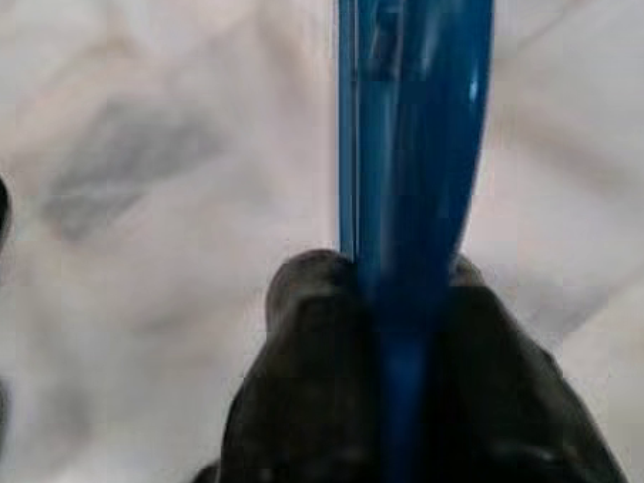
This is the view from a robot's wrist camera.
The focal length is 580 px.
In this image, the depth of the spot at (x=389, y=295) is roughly seven centimetres.
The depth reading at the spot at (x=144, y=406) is seventy centimetres.
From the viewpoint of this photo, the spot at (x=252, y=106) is seventy-seven centimetres away.
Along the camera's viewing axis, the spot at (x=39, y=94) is seventy-eight centimetres out.
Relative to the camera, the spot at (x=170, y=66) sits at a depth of seventy-eight centimetres.
